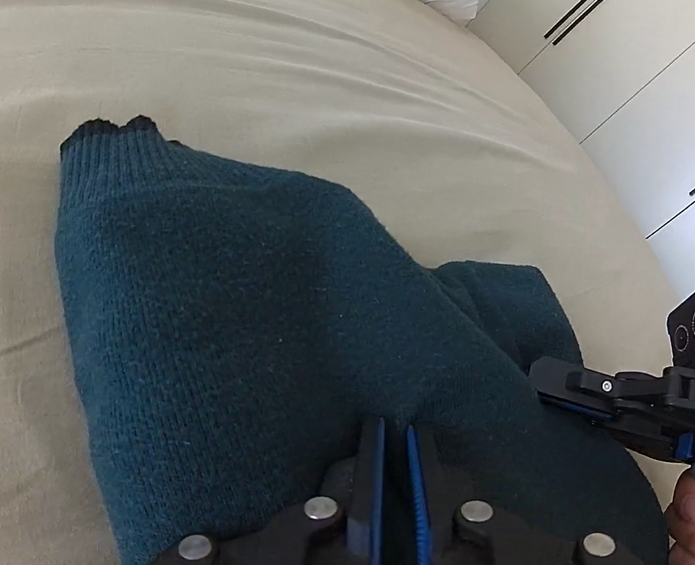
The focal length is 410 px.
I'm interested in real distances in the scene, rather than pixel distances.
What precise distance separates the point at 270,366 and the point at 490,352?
9.5 centimetres

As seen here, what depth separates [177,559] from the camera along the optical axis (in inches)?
2.45

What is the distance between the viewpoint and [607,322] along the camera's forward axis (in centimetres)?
32.9

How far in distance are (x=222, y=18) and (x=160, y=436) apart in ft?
1.15

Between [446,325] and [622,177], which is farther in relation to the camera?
[622,177]

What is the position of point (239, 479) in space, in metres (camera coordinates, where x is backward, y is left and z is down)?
(-0.092, 0.028, 0.049)

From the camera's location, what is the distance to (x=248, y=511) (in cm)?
8.8

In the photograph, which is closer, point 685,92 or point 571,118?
point 685,92

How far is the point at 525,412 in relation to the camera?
156 mm

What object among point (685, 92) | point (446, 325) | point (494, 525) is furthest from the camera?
point (685, 92)

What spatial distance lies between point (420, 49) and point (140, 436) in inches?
24.38

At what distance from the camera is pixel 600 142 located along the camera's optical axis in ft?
4.59

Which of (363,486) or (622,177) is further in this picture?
(622,177)

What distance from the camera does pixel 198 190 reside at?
0.14 metres

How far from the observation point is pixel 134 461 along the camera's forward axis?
8.7 centimetres

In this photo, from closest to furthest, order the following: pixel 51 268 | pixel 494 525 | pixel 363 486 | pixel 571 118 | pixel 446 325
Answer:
pixel 494 525, pixel 363 486, pixel 51 268, pixel 446 325, pixel 571 118

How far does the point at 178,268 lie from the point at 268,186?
0.07m

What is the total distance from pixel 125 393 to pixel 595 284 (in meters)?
0.41

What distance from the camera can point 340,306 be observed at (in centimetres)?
15.1

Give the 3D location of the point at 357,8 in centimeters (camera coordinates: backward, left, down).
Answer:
(-53.3, -0.5, -43.1)

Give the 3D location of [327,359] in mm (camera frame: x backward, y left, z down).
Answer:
(-135, 7, 26)

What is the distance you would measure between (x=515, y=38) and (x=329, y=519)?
220.2cm

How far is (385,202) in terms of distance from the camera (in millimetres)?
238
